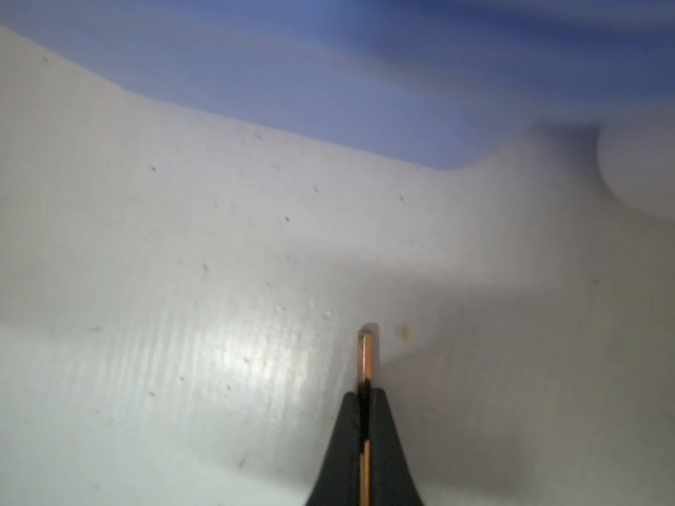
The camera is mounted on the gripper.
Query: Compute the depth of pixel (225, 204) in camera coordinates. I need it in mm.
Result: 103 mm
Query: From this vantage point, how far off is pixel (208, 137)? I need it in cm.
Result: 10.3 cm
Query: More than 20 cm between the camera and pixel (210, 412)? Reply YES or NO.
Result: NO
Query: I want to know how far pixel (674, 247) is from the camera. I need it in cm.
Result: 8.1 cm
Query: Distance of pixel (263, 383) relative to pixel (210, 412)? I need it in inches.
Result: 0.9 in
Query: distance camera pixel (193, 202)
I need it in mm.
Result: 105 mm
